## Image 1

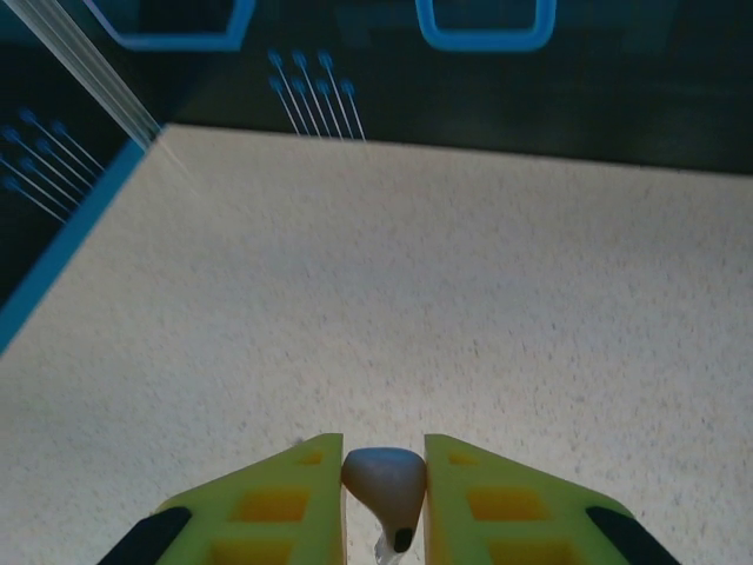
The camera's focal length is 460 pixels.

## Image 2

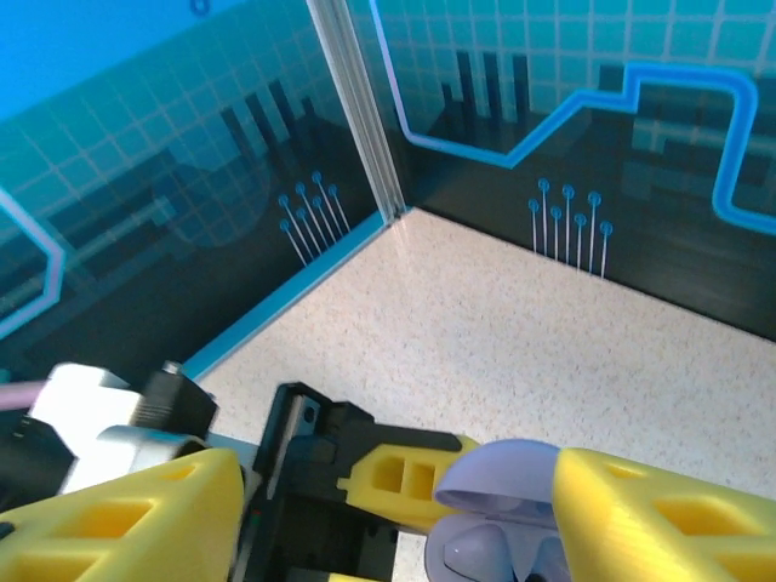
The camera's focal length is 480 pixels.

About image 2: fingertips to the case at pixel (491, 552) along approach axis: 10 mm
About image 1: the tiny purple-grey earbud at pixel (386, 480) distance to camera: 84 mm
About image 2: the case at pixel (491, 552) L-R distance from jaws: 24 mm to the right
